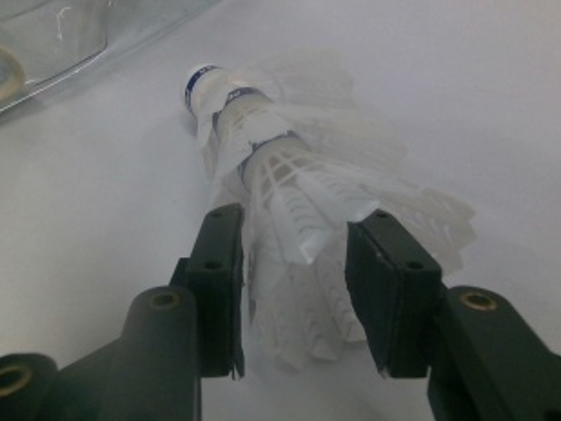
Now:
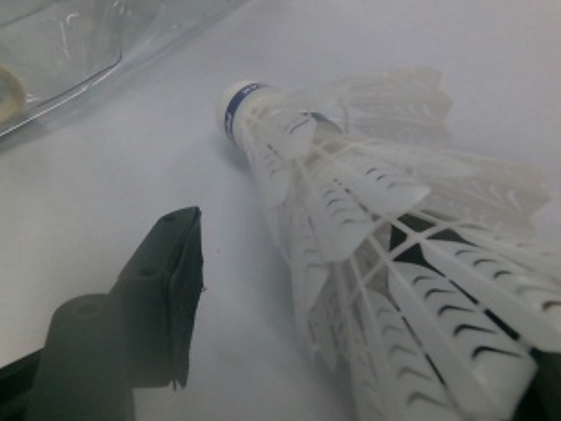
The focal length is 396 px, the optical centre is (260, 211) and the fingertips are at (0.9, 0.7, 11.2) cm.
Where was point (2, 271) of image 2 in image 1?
[1, 217]
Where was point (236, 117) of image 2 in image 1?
[193, 92]
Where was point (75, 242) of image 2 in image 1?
[61, 196]
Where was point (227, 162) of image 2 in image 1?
[189, 133]
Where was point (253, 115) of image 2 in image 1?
[206, 90]
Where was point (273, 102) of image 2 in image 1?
[222, 80]
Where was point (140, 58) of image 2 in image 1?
[125, 47]
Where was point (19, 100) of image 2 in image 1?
[20, 81]
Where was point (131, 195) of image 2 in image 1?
[109, 159]
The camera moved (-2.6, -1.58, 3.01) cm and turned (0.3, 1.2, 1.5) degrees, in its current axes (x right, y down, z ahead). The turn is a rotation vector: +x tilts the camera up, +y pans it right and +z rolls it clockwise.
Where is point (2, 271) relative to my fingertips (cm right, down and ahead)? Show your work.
In image 1: (1, 217)
Lens distortion: small
With the camera's turn undone = (1, 217) rotated by (-0.3, -1.2, -1.5) degrees = (-11, 226)
Shift in y = 226 - 271 = -45 px
Pixels from centre = 226 - 211 = 15 px
Depth = (focal length · move down - pixels from centre · move ahead) / shift = (396 · (-1.58) - 15 · 3.01) / (-45) = (-625.68 - 45.15) / (-45) = -670.83 / (-45) = 14.9 cm
Right of the camera = (x - centre x) · depth / focal length = (2 - 260) · 14.9 / 396 = -9.7 cm
Down from the camera = (y - centre y) · depth / focal length = (271 - 211) · 14.9 / 396 = 2.3 cm
From the fingertips = (right, down, depth) - fingertips = (-9.7, 2.3, 14.9) - (0.9, 0.7, 11.2) = (-10.6, 1.6, 3.7) cm
Would the fingertips close on that exact spot? no
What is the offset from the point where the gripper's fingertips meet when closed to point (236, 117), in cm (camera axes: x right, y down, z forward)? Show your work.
In image 1: (193, 92)
Lens distortion: small
With the camera's turn undone = (193, 92) rotated by (-0.3, -1.2, -1.5) degrees = (181, 96)
Shift in x = 181 - 236 = -55 px
Pixels from centre = 181 - 260 = -79 px
Depth = (focal length · move right - pixels from centre · move ahead) / shift = (396 · (-2.6) - (-79) · 3.01) / (-55) = (-1029.6 - (-237.79)) / (-55) = -791.81 / (-55) = 14.4 cm
Right of the camera = (x - centre x) · depth / focal length = (236 - 260) · 14.4 / 396 = -0.9 cm
Down from the camera = (y - centre y) · depth / focal length = (117 - 211) · 14.4 / 396 = -3.4 cm
From the fingertips = (right, down, depth) - fingertips = (-0.9, -3.4, 14.4) - (0.9, 0.7, 11.2) = (-1.8, -4.1, 3.2) cm
Would the fingertips close on that exact spot? no
